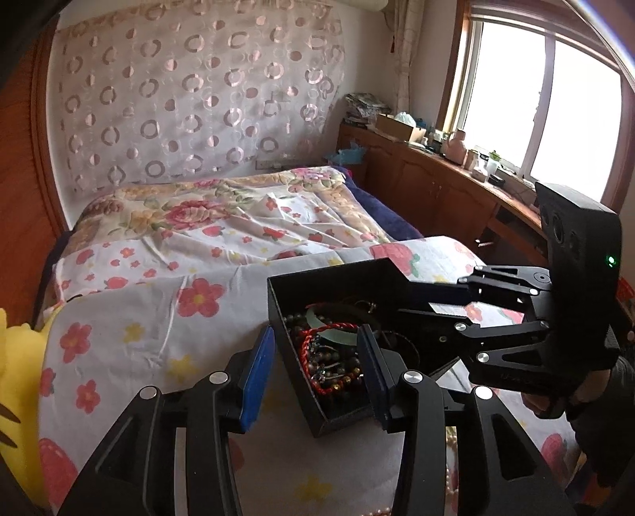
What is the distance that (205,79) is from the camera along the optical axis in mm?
1183

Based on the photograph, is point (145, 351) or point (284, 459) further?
point (145, 351)

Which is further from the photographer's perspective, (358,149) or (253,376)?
(358,149)

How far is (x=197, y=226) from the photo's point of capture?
800mm

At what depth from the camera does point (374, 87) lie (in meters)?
1.761

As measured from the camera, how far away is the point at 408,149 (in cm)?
141.4

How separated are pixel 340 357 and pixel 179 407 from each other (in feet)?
0.462

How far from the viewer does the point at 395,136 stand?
59.39 inches

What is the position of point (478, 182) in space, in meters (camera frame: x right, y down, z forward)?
(0.890, -0.482, 1.072)

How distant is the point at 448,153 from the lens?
136.5 centimetres

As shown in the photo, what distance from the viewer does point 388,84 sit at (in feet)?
5.411

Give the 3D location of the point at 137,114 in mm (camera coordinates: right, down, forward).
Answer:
(-1253, -1082, 1088)

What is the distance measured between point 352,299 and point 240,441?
6.85 inches

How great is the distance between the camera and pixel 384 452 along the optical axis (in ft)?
0.489

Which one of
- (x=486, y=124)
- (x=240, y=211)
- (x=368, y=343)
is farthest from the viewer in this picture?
(x=486, y=124)

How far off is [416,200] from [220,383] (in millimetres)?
1643

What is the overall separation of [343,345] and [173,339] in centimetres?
16.0

